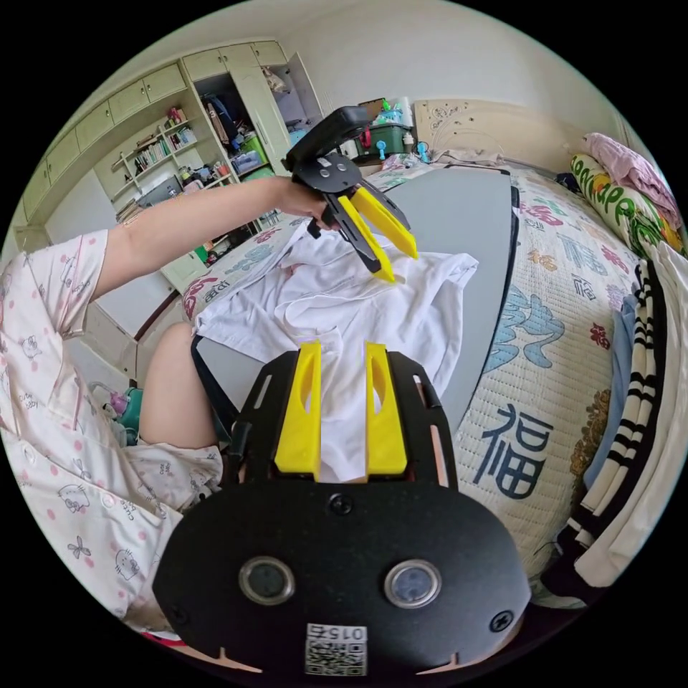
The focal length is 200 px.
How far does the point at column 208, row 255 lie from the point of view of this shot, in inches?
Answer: That's 140.3 in.
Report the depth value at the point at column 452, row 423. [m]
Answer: Somewhere near 0.297 m.
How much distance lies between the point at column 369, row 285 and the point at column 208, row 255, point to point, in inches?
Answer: 186.4 in or so.
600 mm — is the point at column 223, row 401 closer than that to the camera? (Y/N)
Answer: Y.
